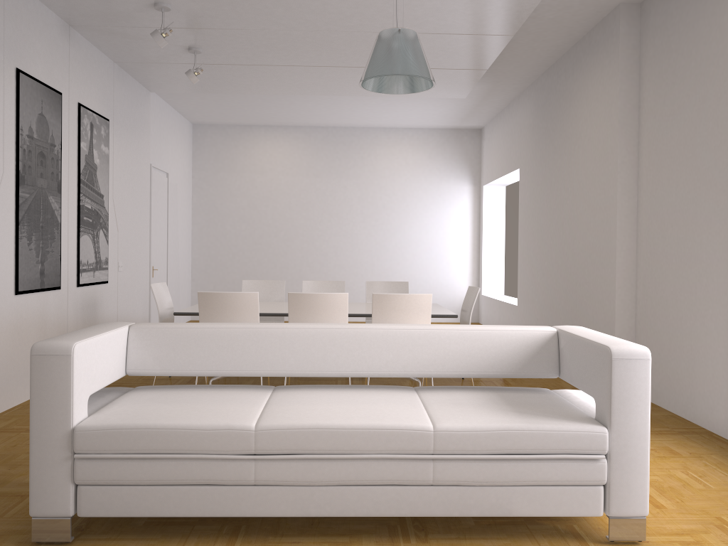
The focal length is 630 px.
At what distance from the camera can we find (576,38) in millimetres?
6557

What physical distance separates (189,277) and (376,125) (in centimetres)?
427

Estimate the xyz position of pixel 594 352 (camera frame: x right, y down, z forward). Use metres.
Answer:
(1.04, 0.42, 2.84)

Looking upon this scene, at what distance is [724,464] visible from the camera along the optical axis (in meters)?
3.77

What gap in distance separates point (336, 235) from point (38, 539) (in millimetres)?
8901

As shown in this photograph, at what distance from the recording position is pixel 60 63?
18.6 feet

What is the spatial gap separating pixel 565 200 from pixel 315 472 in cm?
521

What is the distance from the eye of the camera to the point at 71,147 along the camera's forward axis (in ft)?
19.5

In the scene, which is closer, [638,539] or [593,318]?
[638,539]

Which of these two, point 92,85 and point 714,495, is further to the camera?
point 92,85

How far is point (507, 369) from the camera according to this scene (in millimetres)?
3280

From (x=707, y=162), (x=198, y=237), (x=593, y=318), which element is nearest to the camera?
(x=707, y=162)

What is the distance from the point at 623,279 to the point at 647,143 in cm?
120

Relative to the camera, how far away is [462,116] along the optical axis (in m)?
10.3

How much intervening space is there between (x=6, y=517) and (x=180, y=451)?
1.01m

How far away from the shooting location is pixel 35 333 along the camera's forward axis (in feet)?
17.4

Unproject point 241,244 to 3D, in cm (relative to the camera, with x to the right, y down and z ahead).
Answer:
(-220, -28, 1129)

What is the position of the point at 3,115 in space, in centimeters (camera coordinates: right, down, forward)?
(-272, -109, 477)

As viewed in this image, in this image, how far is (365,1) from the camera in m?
5.21

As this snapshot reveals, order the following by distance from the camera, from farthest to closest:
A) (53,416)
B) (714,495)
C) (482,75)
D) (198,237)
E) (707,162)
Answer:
(198,237) → (482,75) → (707,162) → (714,495) → (53,416)

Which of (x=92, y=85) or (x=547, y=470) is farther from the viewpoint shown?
(x=92, y=85)

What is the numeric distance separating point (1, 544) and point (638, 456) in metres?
2.71

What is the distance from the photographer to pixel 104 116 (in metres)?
6.71
